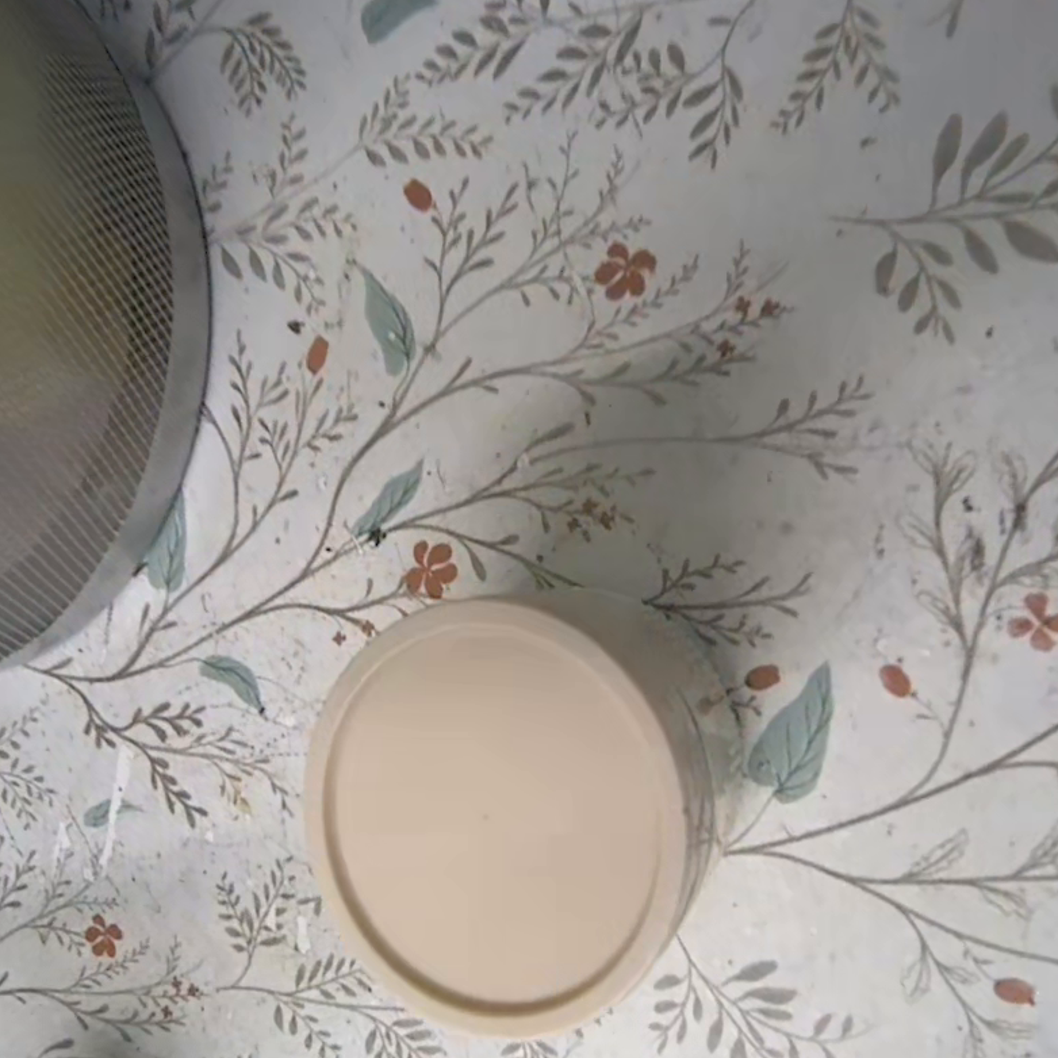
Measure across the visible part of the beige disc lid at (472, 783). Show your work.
True size ≈ 7.9 cm
Edges: (321, 711), (697, 891)
Size in the image = √((697 - 321)² + (891 - 711)²) = 417 px
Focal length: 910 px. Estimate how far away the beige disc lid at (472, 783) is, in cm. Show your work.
Distance from the camera = focal length × true size / size in the image = 910 × 7.9 / 417 = 17.2 cm
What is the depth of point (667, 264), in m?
0.231
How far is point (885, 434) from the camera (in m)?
0.216
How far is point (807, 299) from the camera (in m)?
0.221
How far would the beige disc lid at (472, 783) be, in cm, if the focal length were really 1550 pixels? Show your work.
Distance from the camera = focal length × true size / size in the image = 1550 × 7.9 / 417 = 29.4 cm
